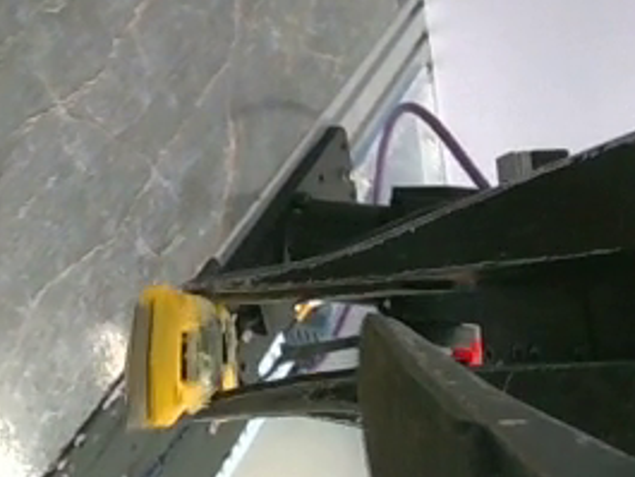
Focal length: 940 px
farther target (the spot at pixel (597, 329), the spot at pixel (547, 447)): the spot at pixel (597, 329)
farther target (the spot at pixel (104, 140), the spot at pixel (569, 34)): the spot at pixel (569, 34)
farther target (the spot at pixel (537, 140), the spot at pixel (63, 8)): the spot at pixel (537, 140)
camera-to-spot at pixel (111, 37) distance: 421 mm
